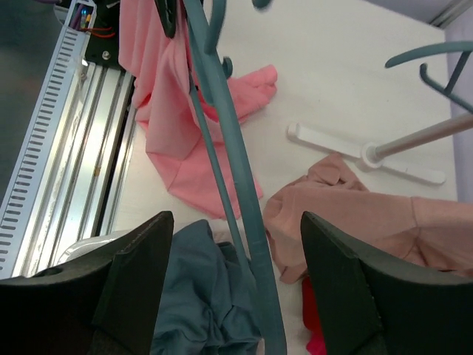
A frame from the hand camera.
In this picture, how far from the camera is the pink fabric at 182,177 (mm)? No need to be exact. Just the number.

456

How much do the fingers need to go left or right to get in line with the pink fabric at 182,177 (mm)? No need to be exact. Just the number. Positive means right.

-86

